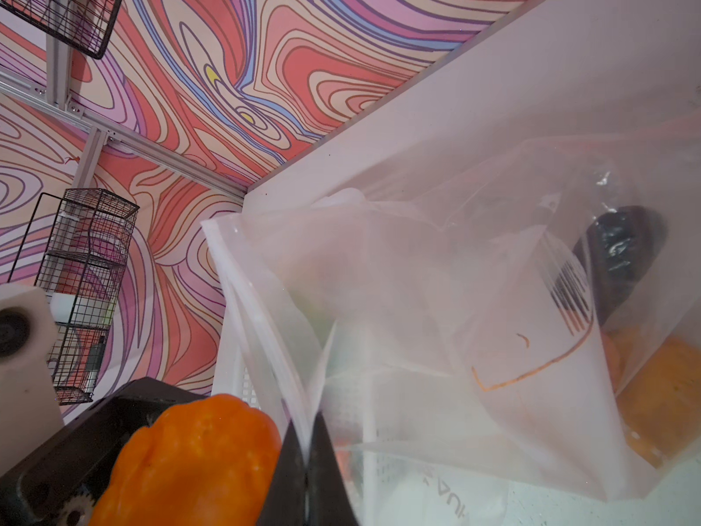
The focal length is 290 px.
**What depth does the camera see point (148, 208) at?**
68.8 centimetres

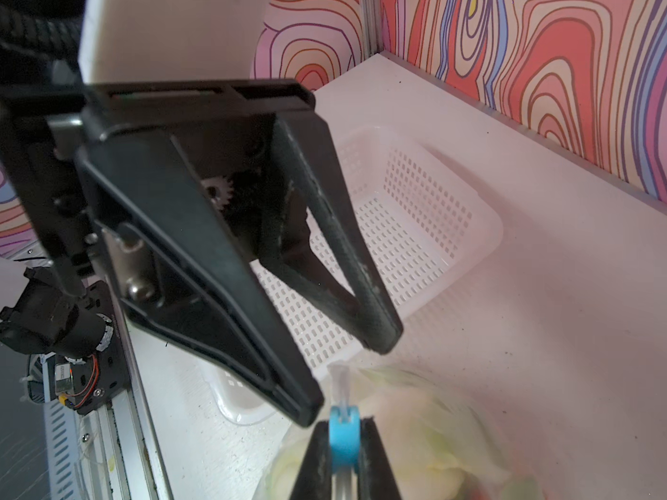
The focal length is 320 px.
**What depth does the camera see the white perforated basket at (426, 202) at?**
44.5 centimetres

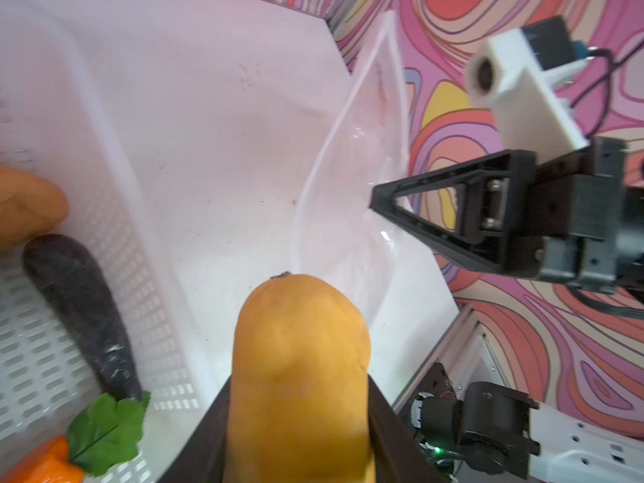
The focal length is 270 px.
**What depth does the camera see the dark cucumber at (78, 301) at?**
19.2 centimetres

